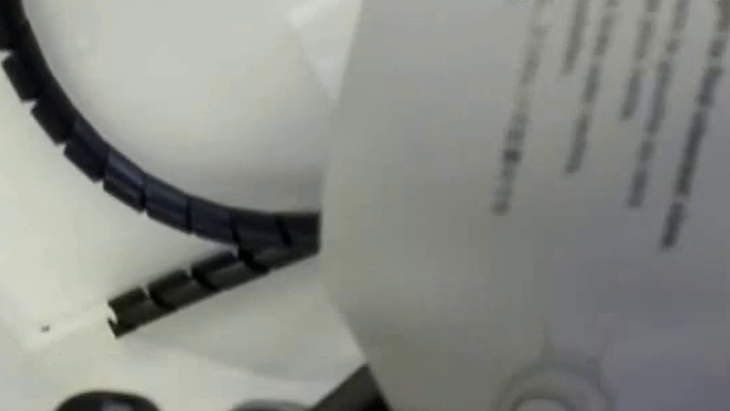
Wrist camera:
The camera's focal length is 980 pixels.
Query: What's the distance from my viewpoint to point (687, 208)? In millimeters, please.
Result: about 107 millimeters
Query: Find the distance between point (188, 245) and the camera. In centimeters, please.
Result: about 27.1 centimeters
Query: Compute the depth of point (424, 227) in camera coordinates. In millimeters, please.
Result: about 116 millimeters
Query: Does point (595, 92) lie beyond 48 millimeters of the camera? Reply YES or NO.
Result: YES
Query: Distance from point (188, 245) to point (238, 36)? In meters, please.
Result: about 0.062 meters
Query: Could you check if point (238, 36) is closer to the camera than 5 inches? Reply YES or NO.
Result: NO
